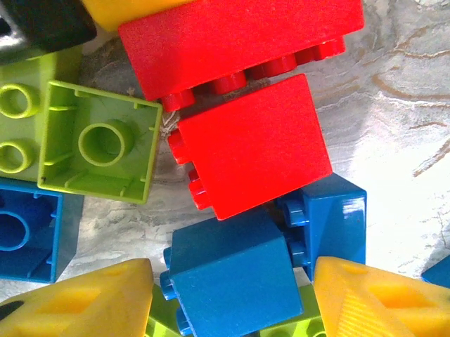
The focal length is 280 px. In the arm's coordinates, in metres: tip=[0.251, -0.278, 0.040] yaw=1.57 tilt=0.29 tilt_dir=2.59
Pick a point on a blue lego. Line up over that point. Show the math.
Blue lego: at (230, 276)
Spot straight below the gripper: (232, 272)
Offset right in the image ≈ -0.002 m
Offset up in the image ≈ 0.005 m
Image right, in the arm's axes = (cos(yaw), sin(yaw)) = (cos(1.57), sin(1.57)) = (0.001, 1.000)
Image up, in the arm's axes = (-sin(yaw), cos(yaw)) = (-1.000, 0.001)
Move = offset right * image right + offset up * image up = -0.002 * (0.001, 1.000) + 0.005 * (-1.000, 0.001) = (-0.005, -0.002) m
New position = tip + move = (0.251, -0.278) + (-0.005, -0.002) = (0.246, -0.280) m
Distance to move = sqrt((-0.005)^2 + (-0.002)^2) = 0.005 m
Lined up already (within 0.02 m)? 0.005 < 0.02, so yes
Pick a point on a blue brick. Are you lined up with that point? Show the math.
Blue brick: at (324, 212)
Spot straight below the gripper: (232, 272)
Offset right in the image ≈ 0.029 m
Offset up in the image ≈ 0.022 m
Image right, in the arm's axes = (cos(yaw), sin(yaw)) = (cos(1.57), sin(1.57)) = (0.001, 1.000)
Image up, in the arm's axes = (-sin(yaw), cos(yaw)) = (-1.000, 0.001)
Move = offset right * image right + offset up * image up = 0.029 * (0.001, 1.000) + 0.022 * (-1.000, 0.001) = (-0.022, 0.029) m
New position = tip + move = (0.251, -0.278) + (-0.022, 0.029) = (0.229, -0.249) m
Distance to move = sqrt((-0.022)^2 + 0.029^2) = 0.036 m
Lined up (within 0.02 m)? 0.036 >= 0.02, so no
